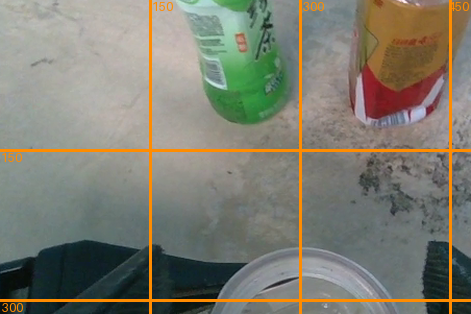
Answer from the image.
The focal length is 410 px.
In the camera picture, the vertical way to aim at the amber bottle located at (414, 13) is up.
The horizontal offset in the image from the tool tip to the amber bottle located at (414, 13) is 2.4 inches to the right.
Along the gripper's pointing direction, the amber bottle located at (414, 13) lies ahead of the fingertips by 6.0 inches.
